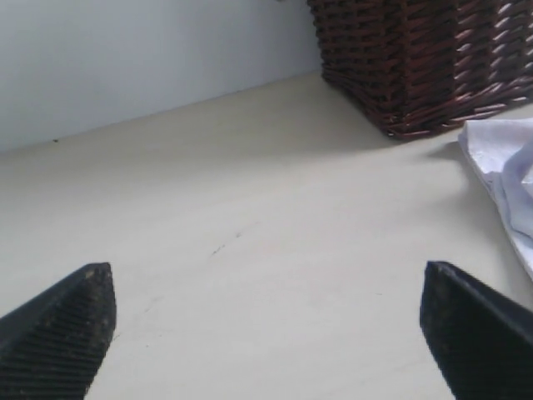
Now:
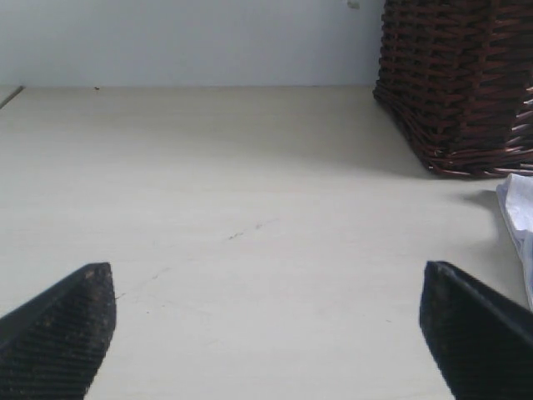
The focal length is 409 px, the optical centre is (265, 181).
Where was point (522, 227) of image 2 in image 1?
[489, 170]
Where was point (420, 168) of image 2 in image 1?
[383, 138]
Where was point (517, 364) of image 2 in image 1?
on the gripper
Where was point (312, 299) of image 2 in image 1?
[303, 296]
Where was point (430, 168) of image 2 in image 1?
[391, 135]
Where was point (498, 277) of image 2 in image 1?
[475, 224]
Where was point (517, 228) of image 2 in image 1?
[484, 172]
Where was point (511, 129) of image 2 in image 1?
[454, 78]
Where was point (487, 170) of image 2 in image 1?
[445, 123]
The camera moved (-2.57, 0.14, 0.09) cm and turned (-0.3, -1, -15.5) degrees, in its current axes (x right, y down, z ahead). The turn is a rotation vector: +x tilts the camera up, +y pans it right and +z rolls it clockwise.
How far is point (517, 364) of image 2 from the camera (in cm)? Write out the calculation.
Same point in image 1: it moves with the camera, so can't triangulate
Estimated depth ≈ 7.8 cm
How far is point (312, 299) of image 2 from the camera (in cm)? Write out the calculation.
Same point in image 1: (303, 296)
Lens distortion: small
With the camera's turn undone = (303, 296) rotated by (0.3, 1, 15.5) degrees = (278, 301)
Disparity in x = 278 - 312 = -34 px
Pixels from centre = 278 - 265 = 13 px
Depth = (focal length * move right - pixels from centre * move ahead) / disparity = (409 * (-2.57) - 13 * 0.09) / (-34) = (-1051.13 - 1.17) / (-34) = -1052.3 / (-34) = 30.9 cm
